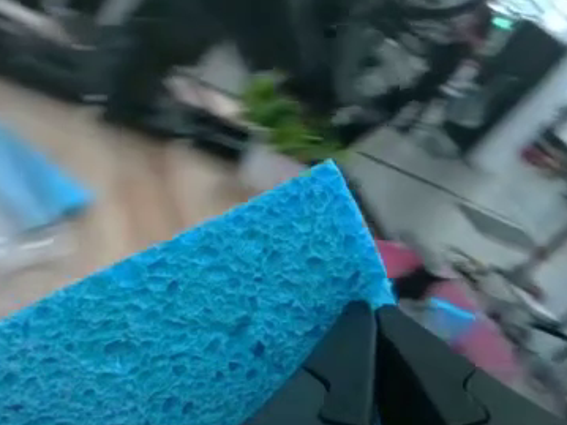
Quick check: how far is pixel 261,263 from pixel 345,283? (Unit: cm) roughly 1.8 centimetres
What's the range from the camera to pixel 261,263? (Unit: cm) roughly 10.8 centimetres
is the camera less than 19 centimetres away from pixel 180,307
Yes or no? yes
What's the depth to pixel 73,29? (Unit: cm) roughly 60.0 centimetres
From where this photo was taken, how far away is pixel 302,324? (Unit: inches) roughly 4.2 inches
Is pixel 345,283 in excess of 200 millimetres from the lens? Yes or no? no
